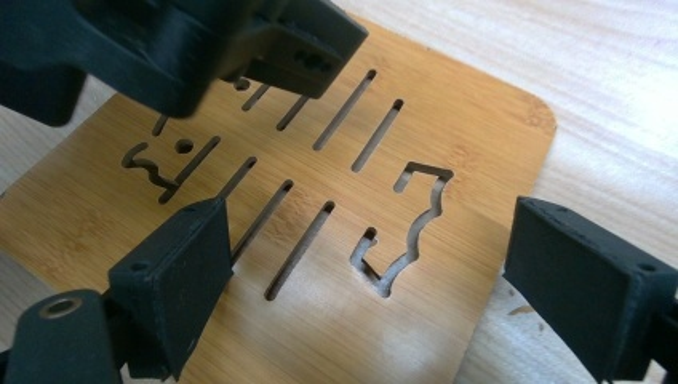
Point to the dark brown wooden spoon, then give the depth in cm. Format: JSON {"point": null, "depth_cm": null}
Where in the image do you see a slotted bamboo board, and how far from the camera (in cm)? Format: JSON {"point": [448, 144], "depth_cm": 12.2}
